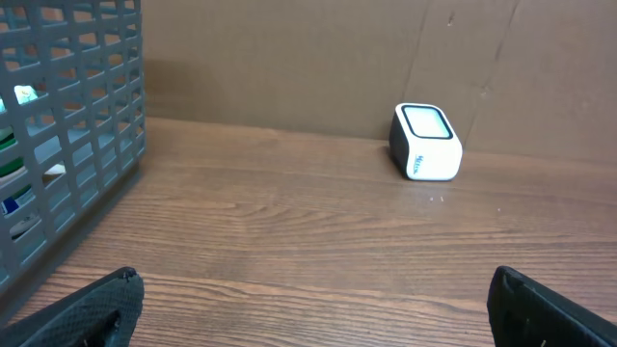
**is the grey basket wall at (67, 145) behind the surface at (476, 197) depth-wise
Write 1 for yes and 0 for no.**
0

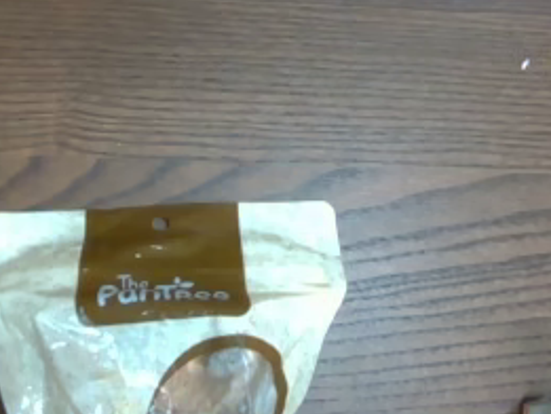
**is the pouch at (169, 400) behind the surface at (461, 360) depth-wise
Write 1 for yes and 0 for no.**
0

